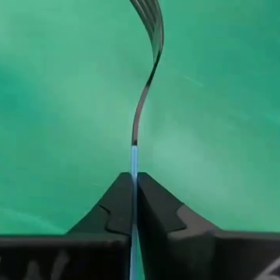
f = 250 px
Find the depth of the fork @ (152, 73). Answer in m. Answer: 0.161 meters.
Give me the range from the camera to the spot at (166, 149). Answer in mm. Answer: 147 millimeters.
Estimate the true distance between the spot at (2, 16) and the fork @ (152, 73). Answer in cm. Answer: 12.8 centimeters.
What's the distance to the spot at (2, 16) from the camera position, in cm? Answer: 18.3 centimeters.
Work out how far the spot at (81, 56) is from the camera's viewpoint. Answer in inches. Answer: 6.6 inches.
